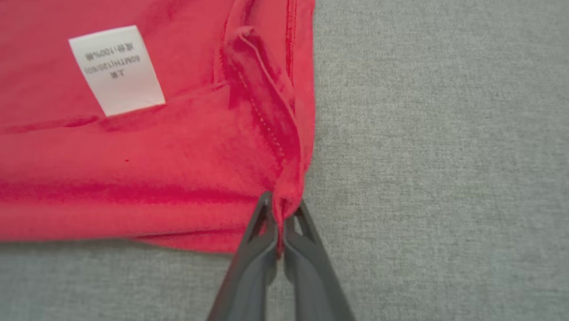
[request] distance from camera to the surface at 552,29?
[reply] Approximately 17.5 cm
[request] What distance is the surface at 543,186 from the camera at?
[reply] Approximately 12.4 cm
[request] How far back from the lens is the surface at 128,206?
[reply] Approximately 11.8 cm
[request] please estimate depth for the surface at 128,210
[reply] Approximately 11.7 cm
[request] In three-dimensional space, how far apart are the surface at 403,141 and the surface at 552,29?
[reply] Approximately 13.1 cm
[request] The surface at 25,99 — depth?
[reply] Approximately 14.8 cm
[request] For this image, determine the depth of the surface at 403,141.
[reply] Approximately 13.5 cm
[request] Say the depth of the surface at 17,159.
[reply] Approximately 12.3 cm
